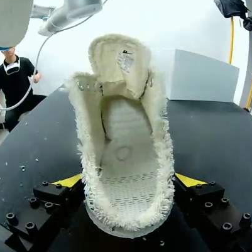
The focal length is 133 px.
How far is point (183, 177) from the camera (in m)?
0.098
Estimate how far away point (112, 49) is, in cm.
14.6
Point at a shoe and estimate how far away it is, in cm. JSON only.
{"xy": [126, 169], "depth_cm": 13.0}
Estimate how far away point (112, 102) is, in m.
0.180
